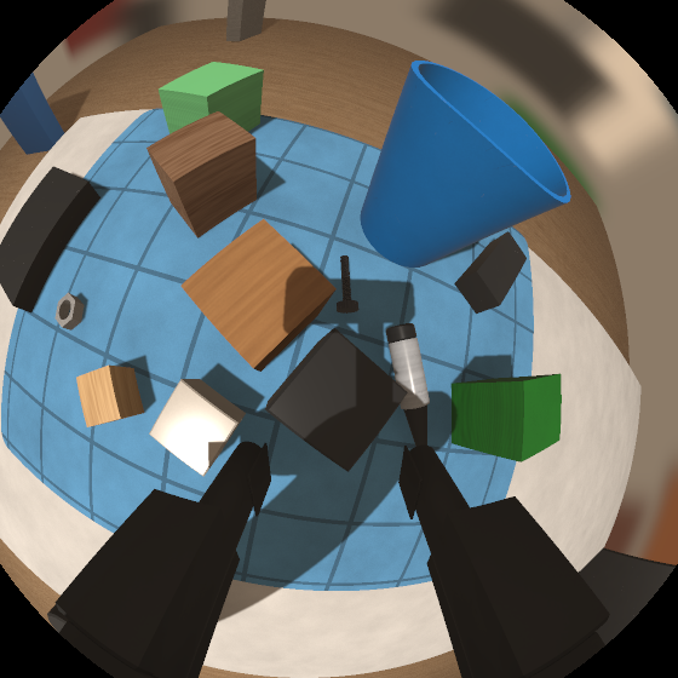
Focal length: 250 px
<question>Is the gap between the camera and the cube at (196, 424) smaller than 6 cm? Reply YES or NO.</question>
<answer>NO</answer>
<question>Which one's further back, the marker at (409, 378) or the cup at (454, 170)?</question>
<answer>the marker</answer>
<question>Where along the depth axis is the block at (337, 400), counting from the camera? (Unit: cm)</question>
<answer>approximately 9.3 cm</answer>
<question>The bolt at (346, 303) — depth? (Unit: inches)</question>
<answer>approximately 5.2 in</answer>
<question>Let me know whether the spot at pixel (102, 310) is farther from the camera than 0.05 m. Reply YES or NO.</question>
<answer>YES</answer>
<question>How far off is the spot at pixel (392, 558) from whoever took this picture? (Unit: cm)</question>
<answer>approximately 12.5 cm</answer>
